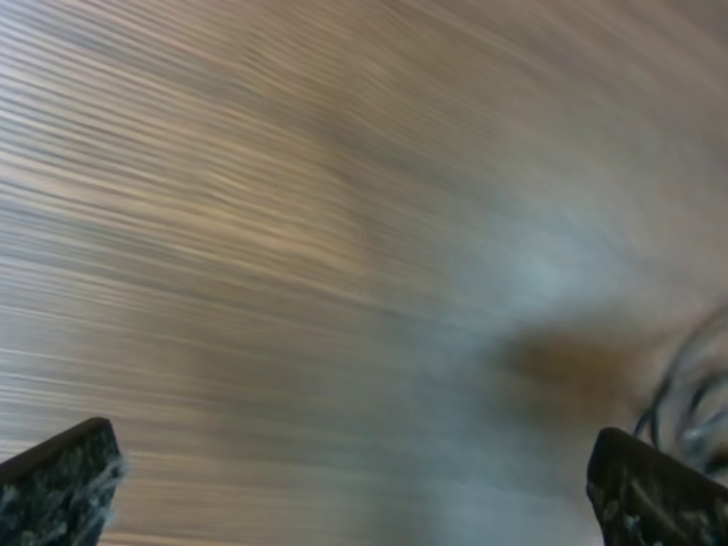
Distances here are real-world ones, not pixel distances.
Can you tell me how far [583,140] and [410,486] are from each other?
17.5 cm

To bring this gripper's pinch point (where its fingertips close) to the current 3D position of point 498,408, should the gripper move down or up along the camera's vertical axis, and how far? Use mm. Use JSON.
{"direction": "down", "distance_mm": 32}

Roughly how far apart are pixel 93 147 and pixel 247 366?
93 millimetres

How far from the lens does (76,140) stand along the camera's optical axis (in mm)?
149

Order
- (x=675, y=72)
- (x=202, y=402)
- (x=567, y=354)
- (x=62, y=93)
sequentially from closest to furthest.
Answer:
(x=62, y=93) → (x=202, y=402) → (x=675, y=72) → (x=567, y=354)

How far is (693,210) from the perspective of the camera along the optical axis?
0.781 feet

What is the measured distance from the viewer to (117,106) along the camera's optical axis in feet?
0.489

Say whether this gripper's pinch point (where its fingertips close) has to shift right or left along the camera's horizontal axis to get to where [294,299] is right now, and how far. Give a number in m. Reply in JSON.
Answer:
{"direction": "left", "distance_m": 0.025}

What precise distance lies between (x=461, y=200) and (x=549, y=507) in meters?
0.190

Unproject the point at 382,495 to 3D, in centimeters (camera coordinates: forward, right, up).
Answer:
(23.2, 0.9, -10.5)

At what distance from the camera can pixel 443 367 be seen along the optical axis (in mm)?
220

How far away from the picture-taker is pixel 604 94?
0.202 metres

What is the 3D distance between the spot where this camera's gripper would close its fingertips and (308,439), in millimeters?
122

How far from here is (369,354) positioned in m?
0.205

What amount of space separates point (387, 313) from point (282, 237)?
0.054m

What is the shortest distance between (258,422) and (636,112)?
205 millimetres

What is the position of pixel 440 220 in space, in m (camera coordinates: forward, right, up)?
(0.196, 0.030, 0.021)

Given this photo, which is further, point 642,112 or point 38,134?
point 642,112

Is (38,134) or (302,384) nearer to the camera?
(38,134)

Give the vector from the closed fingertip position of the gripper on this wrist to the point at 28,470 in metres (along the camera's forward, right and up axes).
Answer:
(-0.026, -0.047, 0.006)

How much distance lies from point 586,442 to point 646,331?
2.68 inches

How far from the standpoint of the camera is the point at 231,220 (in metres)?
0.171

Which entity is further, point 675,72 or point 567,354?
point 567,354

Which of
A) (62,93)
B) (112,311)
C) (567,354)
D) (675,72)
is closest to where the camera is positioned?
(62,93)

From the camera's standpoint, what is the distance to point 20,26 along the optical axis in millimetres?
136

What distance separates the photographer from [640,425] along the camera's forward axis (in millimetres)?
277

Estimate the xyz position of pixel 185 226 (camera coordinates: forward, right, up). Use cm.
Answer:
(16.6, -6.1, 1.6)
